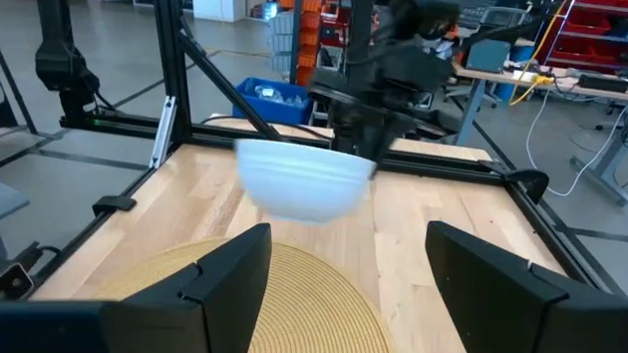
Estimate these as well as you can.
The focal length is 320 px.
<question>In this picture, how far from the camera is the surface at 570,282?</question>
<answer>about 64 mm</answer>
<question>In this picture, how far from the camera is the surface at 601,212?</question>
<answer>about 2145 mm</answer>
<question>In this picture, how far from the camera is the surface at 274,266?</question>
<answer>about 450 mm</answer>
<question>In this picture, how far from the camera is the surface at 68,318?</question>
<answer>about 35 mm</answer>
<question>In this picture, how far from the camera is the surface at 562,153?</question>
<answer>about 2905 mm</answer>
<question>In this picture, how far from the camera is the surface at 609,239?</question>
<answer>about 1917 mm</answer>
